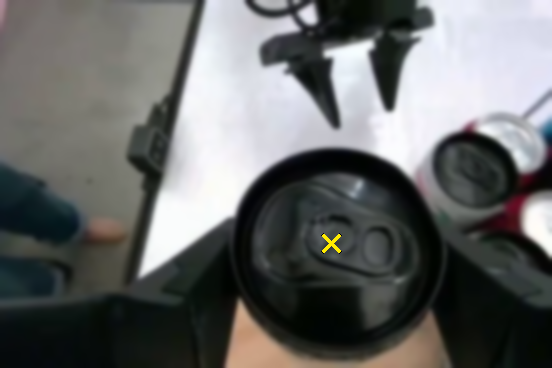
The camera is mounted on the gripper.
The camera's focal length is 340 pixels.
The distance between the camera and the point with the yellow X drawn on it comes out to 3.6 in.
